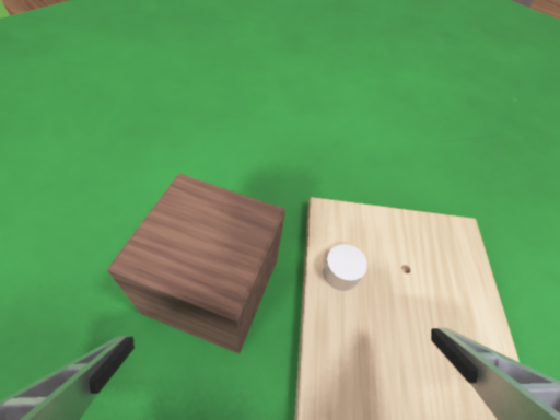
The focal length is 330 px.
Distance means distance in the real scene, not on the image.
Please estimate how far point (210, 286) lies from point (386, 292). 9.0 cm
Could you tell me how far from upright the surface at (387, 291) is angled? 90 degrees
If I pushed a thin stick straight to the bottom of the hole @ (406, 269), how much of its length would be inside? 0.4 cm
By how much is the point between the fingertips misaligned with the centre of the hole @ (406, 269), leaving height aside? 8.1 cm
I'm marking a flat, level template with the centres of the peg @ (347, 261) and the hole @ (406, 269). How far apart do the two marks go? 3.4 cm
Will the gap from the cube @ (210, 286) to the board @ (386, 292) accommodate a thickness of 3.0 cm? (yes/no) no
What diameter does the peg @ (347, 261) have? 1.9 cm
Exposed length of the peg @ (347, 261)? 1.3 cm
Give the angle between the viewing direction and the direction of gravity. 36 degrees
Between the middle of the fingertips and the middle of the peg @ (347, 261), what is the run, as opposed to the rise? 5.3 cm
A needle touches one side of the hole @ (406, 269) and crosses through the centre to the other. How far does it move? 0.5 cm
